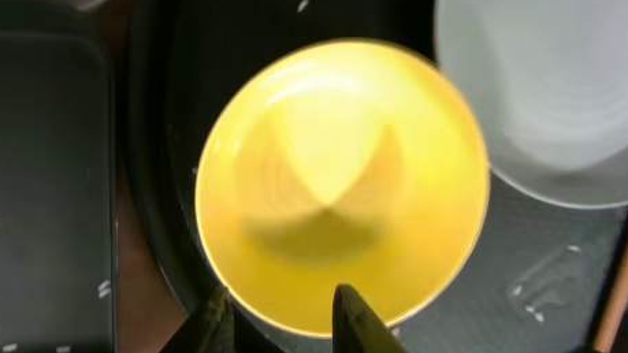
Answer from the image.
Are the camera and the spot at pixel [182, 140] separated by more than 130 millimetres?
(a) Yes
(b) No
(a)
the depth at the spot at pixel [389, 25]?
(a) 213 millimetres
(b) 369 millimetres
(a)
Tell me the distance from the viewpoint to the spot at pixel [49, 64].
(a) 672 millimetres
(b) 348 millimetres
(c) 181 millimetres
(c)
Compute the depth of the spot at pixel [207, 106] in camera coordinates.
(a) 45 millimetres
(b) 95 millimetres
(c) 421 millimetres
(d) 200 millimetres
(d)
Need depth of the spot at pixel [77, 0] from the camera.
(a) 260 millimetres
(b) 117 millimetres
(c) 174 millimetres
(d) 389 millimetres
(c)
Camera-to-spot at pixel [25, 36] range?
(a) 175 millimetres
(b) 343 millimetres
(a)
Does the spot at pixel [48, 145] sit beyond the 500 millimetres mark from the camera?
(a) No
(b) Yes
(a)
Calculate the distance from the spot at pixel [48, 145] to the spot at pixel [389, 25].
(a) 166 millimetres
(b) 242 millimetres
(a)
